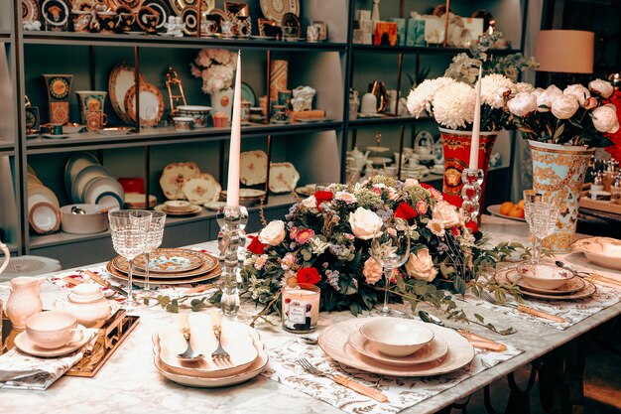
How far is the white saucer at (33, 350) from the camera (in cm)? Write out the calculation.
Opposite edges: (14, 344), (95, 336)
True span ≈ 14.6 cm
Span in the image = √((95 - 14)² + (344 - 336)²) = 81 px
Focal length ≈ 750 px
Distance = focal length × true span / span in the image = 750 × 14.6 / 81 = 135.2 cm
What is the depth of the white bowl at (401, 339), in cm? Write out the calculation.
Opposite edges: (359, 330), (434, 337)
True span ≈ 14.5 cm
Span in the image = √((434 - 359)² + (337 - 330)²) = 75 px
Distance = focal length × true span / span in the image = 750 × 14.5 / 75 = 145.0 cm
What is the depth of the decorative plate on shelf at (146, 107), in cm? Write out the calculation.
Opposite edges: (144, 82), (144, 126)
True span ≈ 21.8 cm
Span in the image = 126 - 82 = 44 px
Distance = focal length × true span / span in the image = 750 × 21.8 / 44 = 371.6 cm
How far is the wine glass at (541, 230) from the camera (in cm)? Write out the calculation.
Opposite edges: (537, 192), (537, 262)
True span ≈ 19.4 cm
Span in the image = 262 - 192 = 70 px
Distance = focal length × true span / span in the image = 750 × 19.4 / 70 = 207.9 cm
